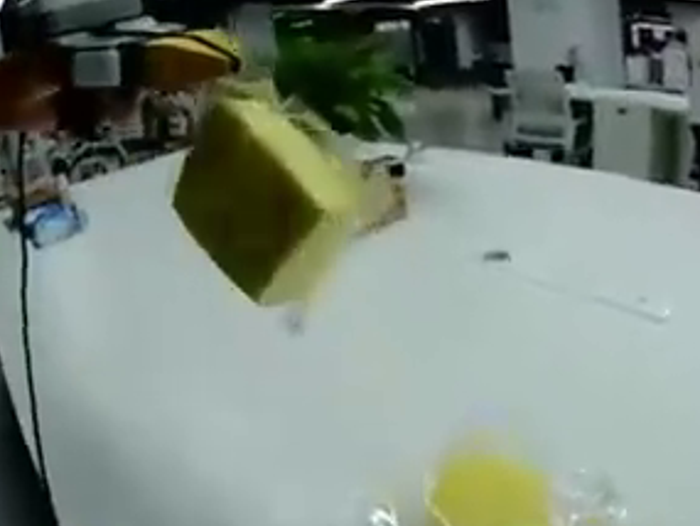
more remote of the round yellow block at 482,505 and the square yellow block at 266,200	the round yellow block
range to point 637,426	35.2 cm
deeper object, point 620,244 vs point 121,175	point 121,175
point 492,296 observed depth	58.1 cm
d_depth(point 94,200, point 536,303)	88.7 cm
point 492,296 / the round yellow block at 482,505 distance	34.3 cm
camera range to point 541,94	311.7 cm
